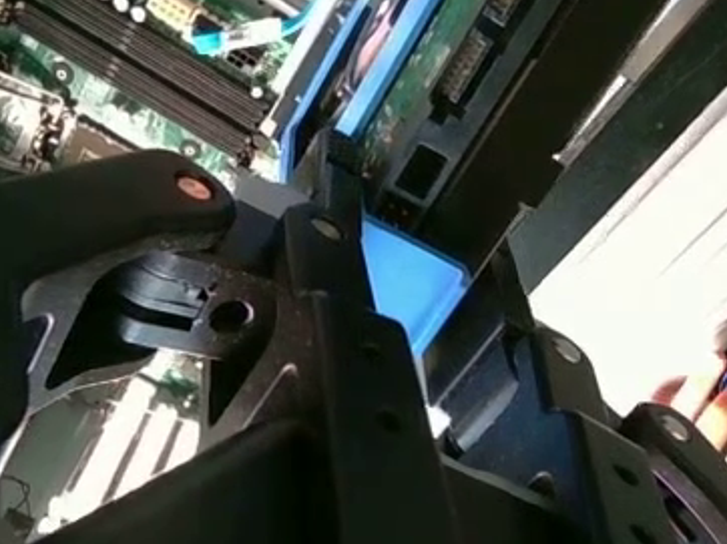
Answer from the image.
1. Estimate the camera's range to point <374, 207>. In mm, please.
around 137mm
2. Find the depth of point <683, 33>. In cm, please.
around 21.1cm
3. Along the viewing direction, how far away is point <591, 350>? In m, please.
around 0.485m
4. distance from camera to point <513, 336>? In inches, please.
around 5.2in
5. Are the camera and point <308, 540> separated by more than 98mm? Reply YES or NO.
NO
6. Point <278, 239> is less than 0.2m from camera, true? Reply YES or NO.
YES
